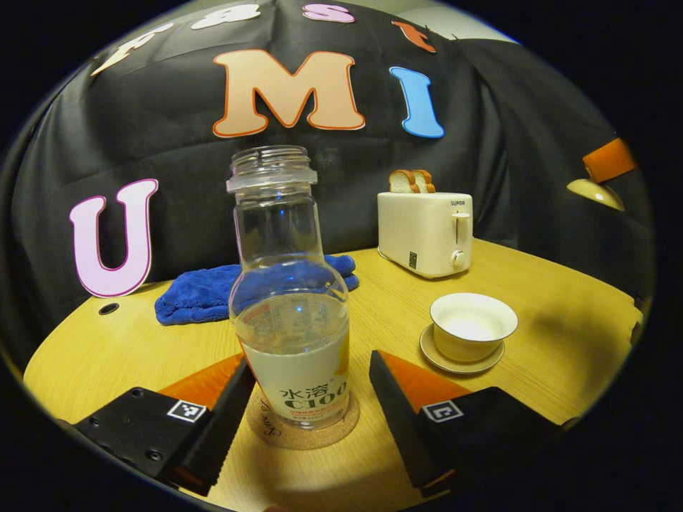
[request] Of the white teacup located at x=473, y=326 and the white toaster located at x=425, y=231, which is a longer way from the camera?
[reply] The white toaster
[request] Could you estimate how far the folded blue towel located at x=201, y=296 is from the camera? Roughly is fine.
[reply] Roughly 27 centimeters
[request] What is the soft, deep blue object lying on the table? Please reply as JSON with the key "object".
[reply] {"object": "towel"}
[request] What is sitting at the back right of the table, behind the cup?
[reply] A white toaster
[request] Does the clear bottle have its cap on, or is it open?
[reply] The bottle is open, with no cap on it.
